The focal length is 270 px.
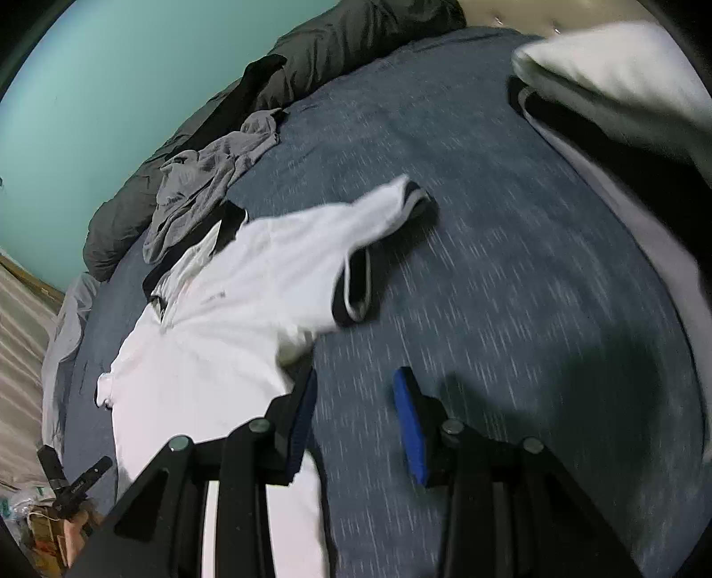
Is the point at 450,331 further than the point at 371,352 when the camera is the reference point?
No

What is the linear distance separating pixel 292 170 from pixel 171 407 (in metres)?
0.384

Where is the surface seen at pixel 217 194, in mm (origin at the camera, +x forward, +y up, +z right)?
(493, 231, -292)

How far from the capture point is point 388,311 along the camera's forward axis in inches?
7.53

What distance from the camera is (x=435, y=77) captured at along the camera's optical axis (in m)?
0.332

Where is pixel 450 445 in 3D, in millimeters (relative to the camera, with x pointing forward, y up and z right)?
(70, -42, 28)

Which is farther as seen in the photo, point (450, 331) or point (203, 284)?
point (203, 284)

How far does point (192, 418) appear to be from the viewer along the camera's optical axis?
236mm

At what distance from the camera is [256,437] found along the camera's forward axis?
0.071 metres

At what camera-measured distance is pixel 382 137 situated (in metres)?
0.312

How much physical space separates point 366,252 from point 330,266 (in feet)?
0.125

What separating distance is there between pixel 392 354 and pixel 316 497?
0.111 metres

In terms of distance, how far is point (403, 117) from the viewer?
315 millimetres

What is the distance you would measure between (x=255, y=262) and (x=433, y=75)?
1.429 feet

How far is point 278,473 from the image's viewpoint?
65 millimetres

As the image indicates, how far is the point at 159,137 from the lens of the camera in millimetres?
741

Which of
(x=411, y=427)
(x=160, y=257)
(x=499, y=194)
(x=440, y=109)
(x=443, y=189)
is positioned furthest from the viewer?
(x=160, y=257)
